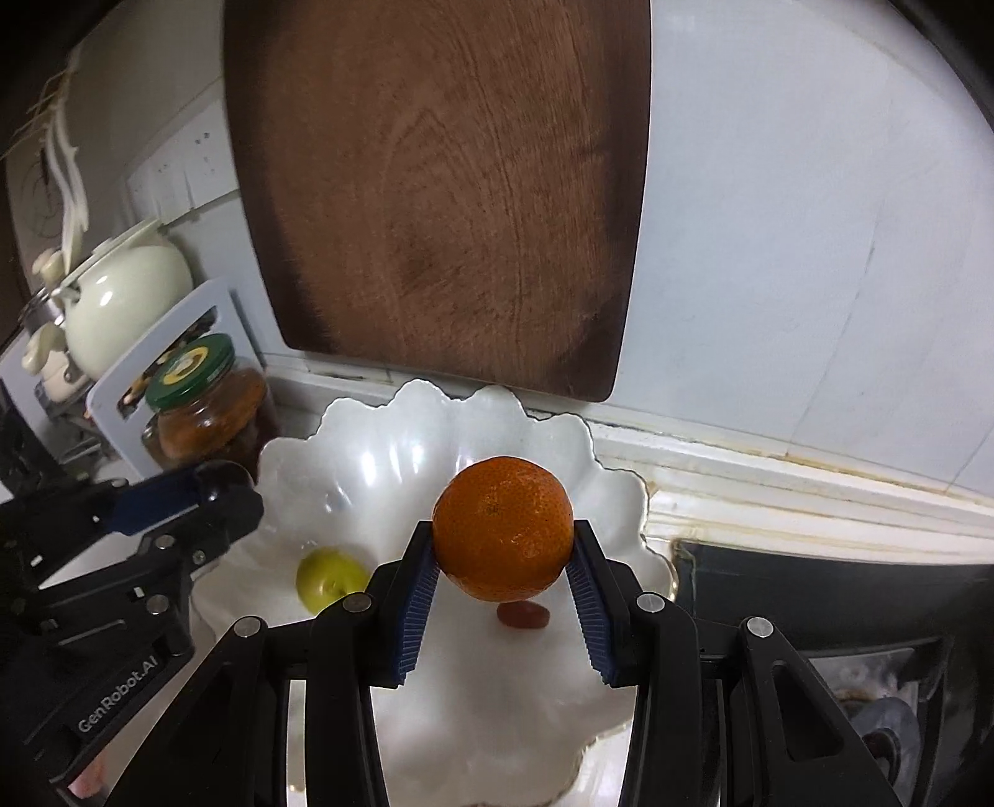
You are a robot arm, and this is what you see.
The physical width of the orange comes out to 4.1 centimetres.
